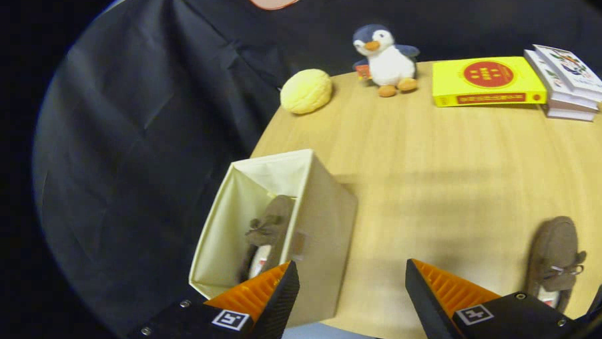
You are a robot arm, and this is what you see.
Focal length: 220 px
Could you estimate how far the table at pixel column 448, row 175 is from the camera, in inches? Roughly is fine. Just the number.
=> 12
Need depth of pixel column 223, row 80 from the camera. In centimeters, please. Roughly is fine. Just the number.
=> 95
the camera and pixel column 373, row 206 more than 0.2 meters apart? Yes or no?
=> yes
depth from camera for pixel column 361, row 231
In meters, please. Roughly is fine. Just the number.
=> 0.36
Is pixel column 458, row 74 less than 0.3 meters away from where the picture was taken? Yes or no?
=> no
